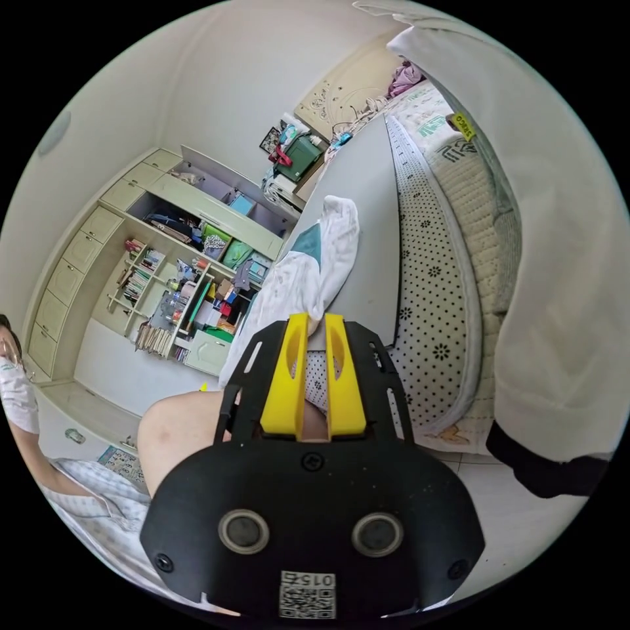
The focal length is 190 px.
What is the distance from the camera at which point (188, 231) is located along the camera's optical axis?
1717mm

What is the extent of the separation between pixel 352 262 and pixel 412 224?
0.083m

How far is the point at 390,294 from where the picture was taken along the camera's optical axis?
149 millimetres

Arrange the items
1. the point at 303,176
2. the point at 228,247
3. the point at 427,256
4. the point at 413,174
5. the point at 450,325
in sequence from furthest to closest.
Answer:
the point at 228,247 > the point at 303,176 > the point at 413,174 > the point at 427,256 > the point at 450,325

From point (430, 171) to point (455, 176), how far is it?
0.043m

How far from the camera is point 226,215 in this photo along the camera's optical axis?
78.92 inches

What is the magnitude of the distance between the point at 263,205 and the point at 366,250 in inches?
111.16

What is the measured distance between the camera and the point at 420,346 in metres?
0.113

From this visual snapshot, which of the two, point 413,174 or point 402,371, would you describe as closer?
point 402,371

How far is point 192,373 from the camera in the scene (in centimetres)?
201.0

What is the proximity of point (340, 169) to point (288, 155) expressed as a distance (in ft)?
4.631

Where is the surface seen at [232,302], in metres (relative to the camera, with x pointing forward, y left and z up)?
(2.052, 0.955, 0.178)

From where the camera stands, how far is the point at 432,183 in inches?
6.12

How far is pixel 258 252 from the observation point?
89.51 inches

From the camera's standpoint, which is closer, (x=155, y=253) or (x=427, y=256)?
(x=427, y=256)

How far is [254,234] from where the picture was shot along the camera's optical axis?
2221 mm

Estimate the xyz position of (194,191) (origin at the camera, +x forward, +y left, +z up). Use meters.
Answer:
(1.761, 1.538, 1.618)

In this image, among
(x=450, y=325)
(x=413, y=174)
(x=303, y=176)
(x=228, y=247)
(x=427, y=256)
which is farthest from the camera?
(x=228, y=247)

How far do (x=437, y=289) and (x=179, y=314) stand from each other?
2.226 meters

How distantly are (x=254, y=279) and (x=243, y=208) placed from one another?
109.7 cm

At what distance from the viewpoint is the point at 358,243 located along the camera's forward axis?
0.225 m

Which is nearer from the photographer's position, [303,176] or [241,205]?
[303,176]

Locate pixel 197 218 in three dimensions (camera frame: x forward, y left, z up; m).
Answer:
(1.851, 1.461, 1.244)
